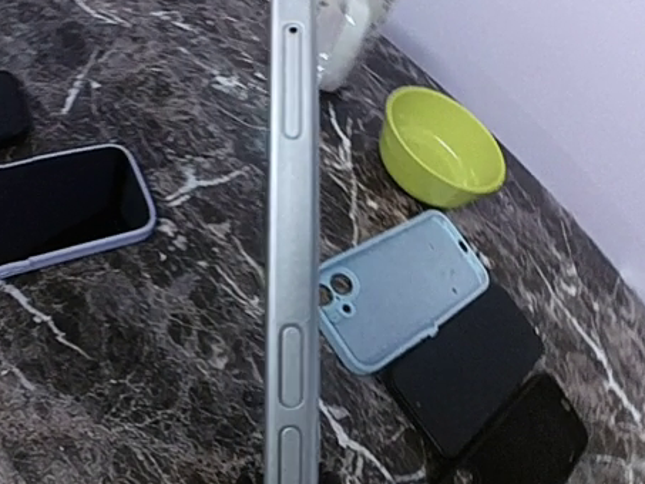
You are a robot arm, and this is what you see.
### I need the actual distance from the spot at pixel (x=218, y=17) to the spot at pixel (x=184, y=281), not the on-screen one.
29.8 centimeters

### I'd like to know the distance between the spot at pixel (x=282, y=100) and the spot at pixel (x=19, y=389).
22.6 centimeters

### Tell me the distance between the camera and the spot at pixel (x=282, y=100).
7.0 centimeters

### Next, the distance between the spot at pixel (x=275, y=227) and the spot at pixel (x=219, y=359).
21.4 centimeters

### Find the depth of the spot at pixel (x=184, y=281).
28.2 centimeters

### Taking 20 centimeters as the threshold, is the spot at pixel (x=219, y=359) beyond it from the camera? Reply YES or NO.
YES

### Along the viewing direction, how far away is the spot at pixel (x=19, y=389)?
20.9 centimeters

